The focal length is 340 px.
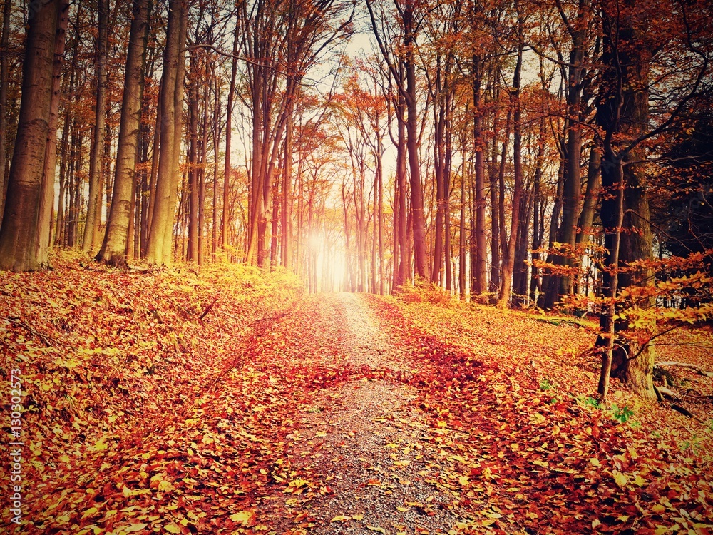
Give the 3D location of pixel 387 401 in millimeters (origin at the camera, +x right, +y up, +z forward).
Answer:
(531, -2289, 5766)

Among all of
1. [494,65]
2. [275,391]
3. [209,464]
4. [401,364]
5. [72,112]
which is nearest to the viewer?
[209,464]

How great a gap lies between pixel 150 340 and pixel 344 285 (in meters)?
50.4

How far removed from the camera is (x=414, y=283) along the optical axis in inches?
626

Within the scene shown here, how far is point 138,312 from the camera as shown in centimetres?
709

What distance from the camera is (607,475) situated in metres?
3.56

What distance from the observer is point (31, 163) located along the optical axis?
22.7 feet

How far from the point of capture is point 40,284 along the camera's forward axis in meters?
6.31

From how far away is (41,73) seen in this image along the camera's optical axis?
23.5ft

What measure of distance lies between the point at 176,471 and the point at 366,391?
3.22 m

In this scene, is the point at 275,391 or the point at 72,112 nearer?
the point at 275,391

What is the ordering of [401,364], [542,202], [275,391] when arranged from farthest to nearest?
[542,202], [401,364], [275,391]

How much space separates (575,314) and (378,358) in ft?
40.1

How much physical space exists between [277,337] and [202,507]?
626 centimetres

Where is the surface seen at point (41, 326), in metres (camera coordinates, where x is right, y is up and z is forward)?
(-4.90, -0.92, 5.24)

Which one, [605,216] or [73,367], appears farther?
[605,216]

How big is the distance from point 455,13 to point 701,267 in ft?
52.0

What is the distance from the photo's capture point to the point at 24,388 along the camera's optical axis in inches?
167

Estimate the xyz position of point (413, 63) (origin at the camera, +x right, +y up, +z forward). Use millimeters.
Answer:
(2749, 9749, 16125)

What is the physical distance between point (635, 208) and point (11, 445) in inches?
433

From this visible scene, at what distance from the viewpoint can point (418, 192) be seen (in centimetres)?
1608

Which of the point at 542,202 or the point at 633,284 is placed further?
the point at 542,202

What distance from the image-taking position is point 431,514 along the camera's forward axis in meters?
3.29
